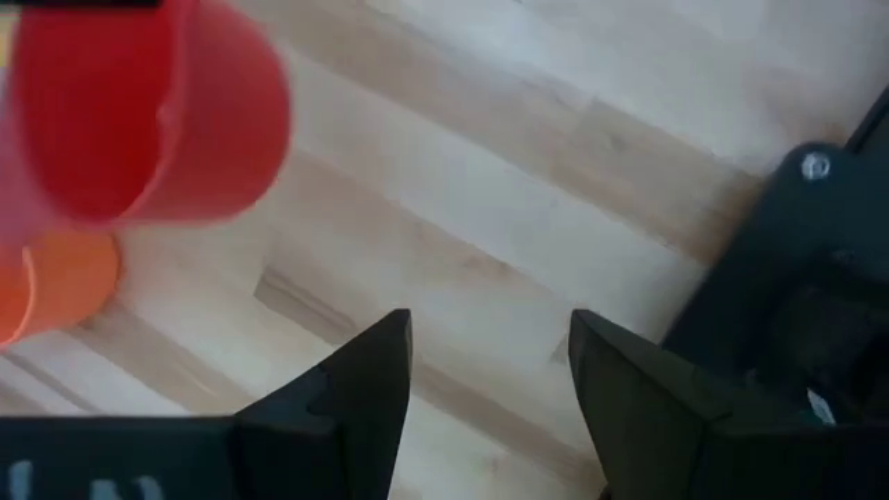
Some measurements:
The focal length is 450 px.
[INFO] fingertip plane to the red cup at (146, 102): 2 inches
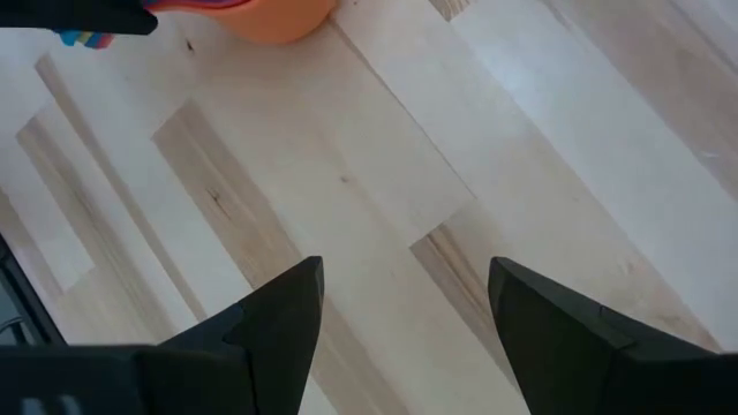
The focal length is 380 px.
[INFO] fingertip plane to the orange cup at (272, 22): 4 inches
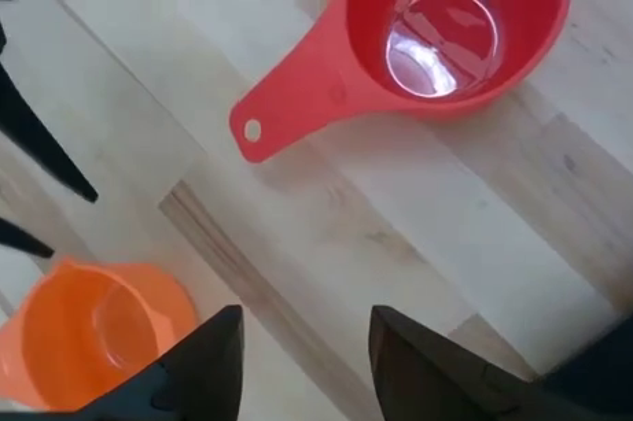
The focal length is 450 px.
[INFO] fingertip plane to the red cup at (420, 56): 5 inches
